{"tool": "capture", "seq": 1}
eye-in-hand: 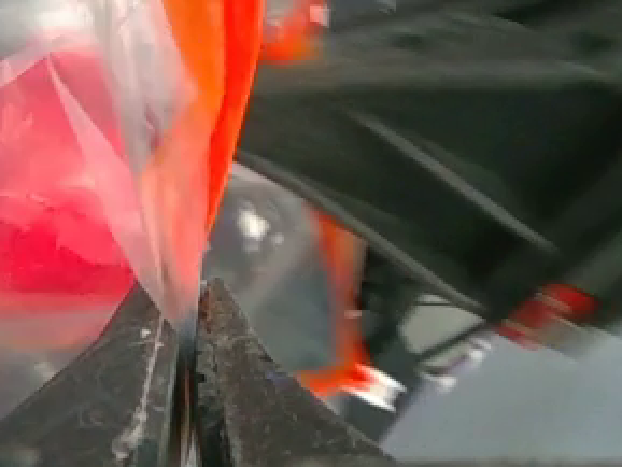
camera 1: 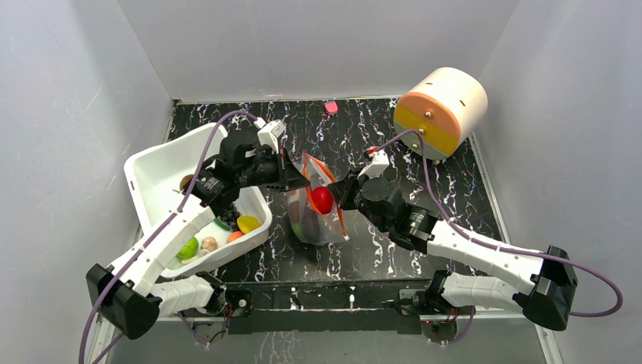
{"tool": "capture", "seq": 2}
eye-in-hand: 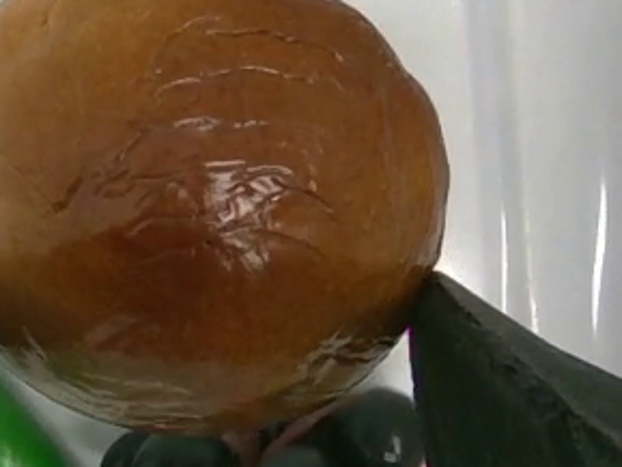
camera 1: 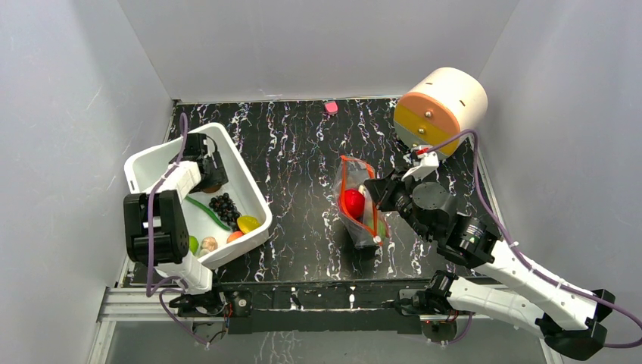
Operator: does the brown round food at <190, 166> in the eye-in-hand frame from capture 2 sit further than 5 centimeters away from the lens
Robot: yes
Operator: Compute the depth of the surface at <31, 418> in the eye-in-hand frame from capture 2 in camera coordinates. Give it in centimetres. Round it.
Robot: 20
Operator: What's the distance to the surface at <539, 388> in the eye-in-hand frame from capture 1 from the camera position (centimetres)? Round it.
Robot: 73
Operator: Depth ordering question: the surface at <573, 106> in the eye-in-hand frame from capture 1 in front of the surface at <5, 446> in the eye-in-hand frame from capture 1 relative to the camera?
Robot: no
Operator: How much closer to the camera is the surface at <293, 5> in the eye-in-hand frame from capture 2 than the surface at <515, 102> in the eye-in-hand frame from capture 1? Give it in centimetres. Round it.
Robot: 7
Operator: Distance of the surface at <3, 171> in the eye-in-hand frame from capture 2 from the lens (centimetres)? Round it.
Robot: 11
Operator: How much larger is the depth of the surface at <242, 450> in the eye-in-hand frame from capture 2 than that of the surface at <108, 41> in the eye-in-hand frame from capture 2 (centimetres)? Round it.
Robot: 7
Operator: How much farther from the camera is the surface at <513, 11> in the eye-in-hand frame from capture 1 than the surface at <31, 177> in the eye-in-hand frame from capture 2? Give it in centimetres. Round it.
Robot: 8
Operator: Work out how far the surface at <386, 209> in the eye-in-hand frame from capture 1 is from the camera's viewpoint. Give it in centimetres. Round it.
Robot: 21
